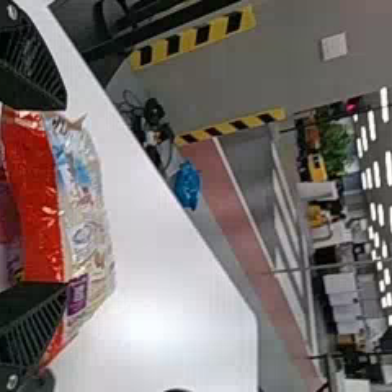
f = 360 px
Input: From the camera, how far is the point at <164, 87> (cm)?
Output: 227 cm
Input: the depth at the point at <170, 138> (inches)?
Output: 92 in
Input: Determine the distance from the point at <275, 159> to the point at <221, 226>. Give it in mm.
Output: 3735 mm
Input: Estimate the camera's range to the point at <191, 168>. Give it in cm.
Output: 258 cm
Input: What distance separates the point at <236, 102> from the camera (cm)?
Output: 226 cm
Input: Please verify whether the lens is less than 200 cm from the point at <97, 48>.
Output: yep
